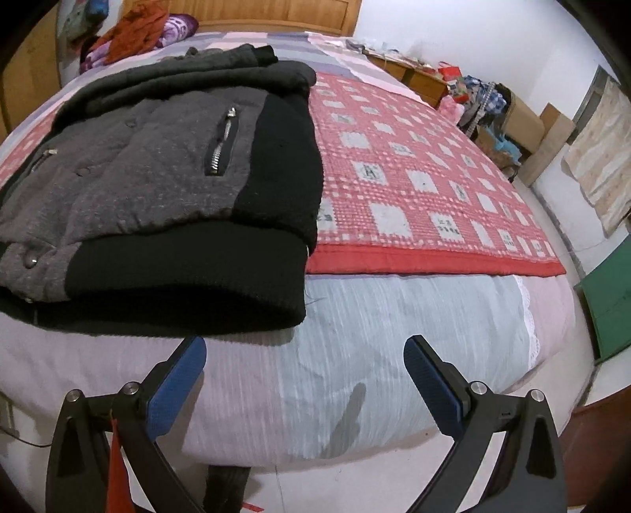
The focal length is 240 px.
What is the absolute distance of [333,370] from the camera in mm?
136

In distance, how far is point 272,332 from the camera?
0.458 feet

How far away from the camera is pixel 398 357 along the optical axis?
0.147 meters

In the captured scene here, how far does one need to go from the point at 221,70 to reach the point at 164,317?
35.3 centimetres

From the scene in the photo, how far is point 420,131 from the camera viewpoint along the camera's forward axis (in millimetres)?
386

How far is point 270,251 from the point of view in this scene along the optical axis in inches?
5.31

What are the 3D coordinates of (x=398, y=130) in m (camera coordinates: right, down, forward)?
(0.158, -0.241, 0.355)

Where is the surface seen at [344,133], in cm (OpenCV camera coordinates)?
(4.8, -18.2, 29.2)

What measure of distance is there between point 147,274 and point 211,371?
0.066 meters

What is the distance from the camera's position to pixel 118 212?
128mm

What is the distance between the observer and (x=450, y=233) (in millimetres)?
225

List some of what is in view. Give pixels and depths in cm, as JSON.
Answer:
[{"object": "pale sheet", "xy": [394, 315], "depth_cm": 16.1}, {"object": "red checked blanket", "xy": [414, 177], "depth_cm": 26.7}, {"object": "grey-black jacket", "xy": [157, 177], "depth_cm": 15.0}]

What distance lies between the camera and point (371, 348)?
0.481ft

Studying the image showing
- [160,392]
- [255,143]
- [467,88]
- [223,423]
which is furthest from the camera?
[467,88]

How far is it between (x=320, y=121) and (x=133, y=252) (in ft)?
0.978

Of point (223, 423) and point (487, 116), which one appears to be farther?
point (487, 116)

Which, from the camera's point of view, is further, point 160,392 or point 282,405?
point 282,405

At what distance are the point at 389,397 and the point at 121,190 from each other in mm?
243
